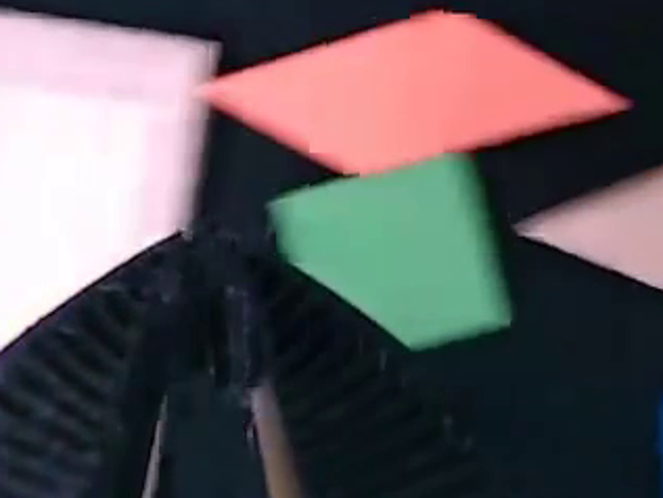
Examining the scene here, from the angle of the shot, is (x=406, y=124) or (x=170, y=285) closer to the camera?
(x=170, y=285)

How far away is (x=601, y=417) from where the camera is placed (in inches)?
7.71

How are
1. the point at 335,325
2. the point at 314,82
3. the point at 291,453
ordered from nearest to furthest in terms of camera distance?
1. the point at 291,453
2. the point at 335,325
3. the point at 314,82

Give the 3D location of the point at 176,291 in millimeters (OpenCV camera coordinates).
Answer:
(-20, 5, 120)

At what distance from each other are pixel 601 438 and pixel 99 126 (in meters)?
0.118

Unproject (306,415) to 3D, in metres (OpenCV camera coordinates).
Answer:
(-0.003, 0.017, 0.101)

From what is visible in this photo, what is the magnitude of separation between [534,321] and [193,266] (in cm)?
8.7

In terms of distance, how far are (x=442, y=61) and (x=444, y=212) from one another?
28mm

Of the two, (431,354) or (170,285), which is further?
(431,354)

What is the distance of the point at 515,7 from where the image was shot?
0.174 m

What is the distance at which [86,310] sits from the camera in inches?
4.48

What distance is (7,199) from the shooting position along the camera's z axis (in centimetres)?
18.5

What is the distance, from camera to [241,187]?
0.605 feet

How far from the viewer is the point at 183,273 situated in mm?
124

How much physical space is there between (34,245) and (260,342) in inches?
3.54

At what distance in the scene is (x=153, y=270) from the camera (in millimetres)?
123

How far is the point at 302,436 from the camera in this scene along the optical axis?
0.098 metres
